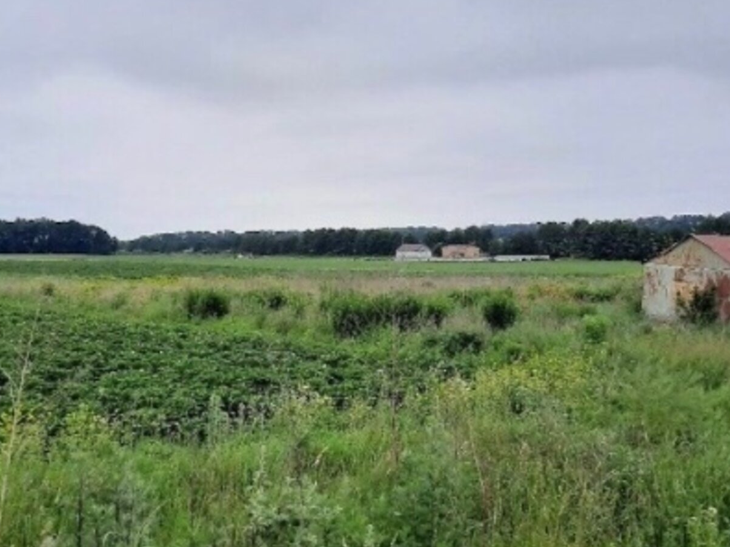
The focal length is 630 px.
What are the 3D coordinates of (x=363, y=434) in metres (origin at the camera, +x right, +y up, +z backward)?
(-0.01, -1.17, -4.55)

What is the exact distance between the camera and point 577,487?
10.2 ft

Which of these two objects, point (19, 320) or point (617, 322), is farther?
point (19, 320)

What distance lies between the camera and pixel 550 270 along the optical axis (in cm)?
3824

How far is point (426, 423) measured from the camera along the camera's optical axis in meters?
4.46

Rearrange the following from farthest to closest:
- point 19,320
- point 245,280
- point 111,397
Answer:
point 245,280 > point 19,320 > point 111,397

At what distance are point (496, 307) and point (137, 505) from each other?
15.4 meters

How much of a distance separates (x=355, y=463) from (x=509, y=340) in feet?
30.6

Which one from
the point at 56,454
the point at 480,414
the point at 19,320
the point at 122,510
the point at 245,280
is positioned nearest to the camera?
the point at 122,510

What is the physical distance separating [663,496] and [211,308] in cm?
1883

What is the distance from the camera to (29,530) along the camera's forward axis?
2.82 m

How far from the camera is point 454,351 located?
12.7m

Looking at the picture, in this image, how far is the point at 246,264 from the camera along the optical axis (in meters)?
53.9

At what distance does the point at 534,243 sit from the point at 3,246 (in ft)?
92.4

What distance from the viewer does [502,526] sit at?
9.16ft

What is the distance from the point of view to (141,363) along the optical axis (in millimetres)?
11285

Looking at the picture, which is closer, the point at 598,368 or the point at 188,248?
the point at 598,368

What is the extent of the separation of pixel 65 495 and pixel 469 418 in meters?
2.60

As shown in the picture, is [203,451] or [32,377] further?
[32,377]

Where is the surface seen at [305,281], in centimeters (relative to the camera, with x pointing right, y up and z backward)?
(-266, -36, -2857)

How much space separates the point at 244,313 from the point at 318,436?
1586 centimetres

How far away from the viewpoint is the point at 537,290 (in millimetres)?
25161

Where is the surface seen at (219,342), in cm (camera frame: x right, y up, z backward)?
(-330, -159, -1445)
